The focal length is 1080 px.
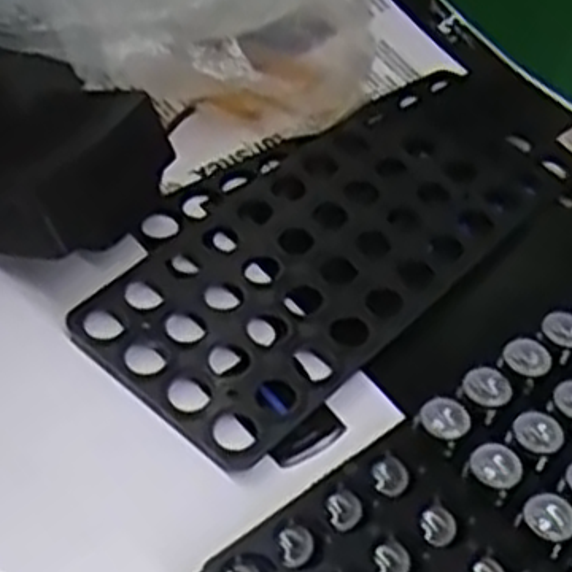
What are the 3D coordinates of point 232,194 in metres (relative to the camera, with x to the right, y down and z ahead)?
(-0.024, -0.042, 0.488)

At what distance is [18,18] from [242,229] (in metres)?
0.127

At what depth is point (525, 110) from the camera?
53.6 centimetres

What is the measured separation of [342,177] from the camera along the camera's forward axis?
48.8 cm

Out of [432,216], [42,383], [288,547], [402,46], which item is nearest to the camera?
[288,547]

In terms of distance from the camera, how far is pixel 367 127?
20.48 inches

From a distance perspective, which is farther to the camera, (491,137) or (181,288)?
(491,137)

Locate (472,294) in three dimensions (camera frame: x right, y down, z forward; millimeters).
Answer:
(81, 4, 465)

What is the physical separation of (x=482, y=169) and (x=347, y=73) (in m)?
0.077

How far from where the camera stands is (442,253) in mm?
464

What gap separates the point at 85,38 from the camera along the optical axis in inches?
17.35

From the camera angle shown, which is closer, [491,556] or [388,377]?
[491,556]

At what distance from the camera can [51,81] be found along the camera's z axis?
1.595ft

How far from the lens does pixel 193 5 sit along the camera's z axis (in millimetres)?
437

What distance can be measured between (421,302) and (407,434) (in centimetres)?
8.0

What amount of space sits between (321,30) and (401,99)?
0.054 m

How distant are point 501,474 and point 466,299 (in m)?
0.115

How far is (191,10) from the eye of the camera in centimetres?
44.0

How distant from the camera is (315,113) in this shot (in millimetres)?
498

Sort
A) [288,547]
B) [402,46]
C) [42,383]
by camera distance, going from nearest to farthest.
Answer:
[288,547] < [42,383] < [402,46]

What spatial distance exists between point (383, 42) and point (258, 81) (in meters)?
0.131

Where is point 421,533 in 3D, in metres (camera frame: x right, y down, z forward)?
(0.045, 0.082, 0.363)

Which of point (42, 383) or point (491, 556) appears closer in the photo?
point (491, 556)
